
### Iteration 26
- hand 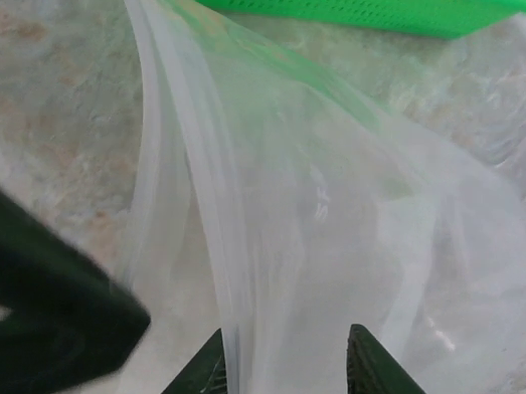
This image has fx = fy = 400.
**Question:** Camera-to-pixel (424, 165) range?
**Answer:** 34.1 cm

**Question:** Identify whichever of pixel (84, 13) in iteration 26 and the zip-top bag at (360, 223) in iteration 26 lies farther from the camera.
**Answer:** The zip-top bag at (360, 223) in iteration 26


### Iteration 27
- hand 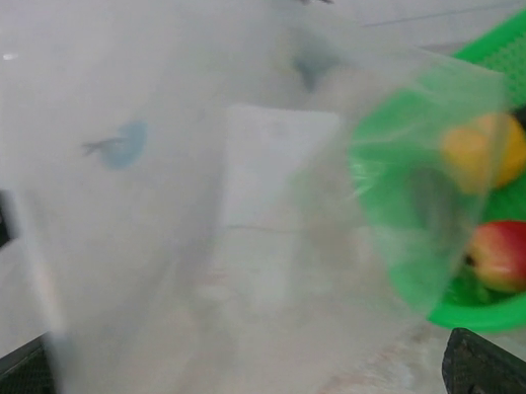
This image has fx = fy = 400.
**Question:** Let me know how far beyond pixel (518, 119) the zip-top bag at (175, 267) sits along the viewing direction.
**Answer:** 25.5 cm


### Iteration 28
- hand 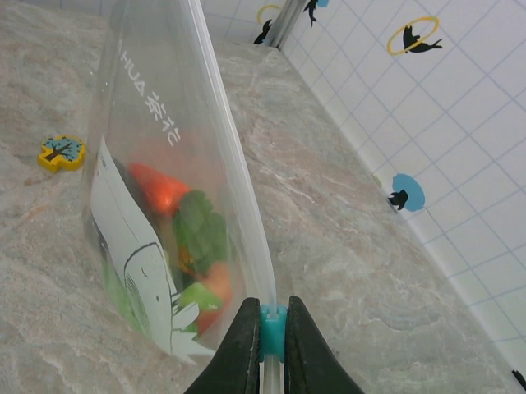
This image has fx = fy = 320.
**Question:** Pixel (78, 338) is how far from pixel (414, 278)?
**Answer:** 52.3 cm

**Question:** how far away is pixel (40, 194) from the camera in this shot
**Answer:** 37.4 cm

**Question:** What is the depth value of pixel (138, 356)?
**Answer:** 32.2 cm

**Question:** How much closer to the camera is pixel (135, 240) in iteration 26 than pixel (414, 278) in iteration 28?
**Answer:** 34.1 cm

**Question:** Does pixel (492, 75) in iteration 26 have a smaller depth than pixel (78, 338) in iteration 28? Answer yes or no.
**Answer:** No

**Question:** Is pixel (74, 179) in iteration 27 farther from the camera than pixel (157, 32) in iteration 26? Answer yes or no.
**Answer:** Yes

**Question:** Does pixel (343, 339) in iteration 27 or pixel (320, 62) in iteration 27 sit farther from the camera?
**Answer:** Pixel (320, 62) in iteration 27

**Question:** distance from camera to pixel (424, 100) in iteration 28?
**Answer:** 63.5 cm

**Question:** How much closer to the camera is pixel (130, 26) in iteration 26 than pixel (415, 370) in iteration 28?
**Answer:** 19.6 cm

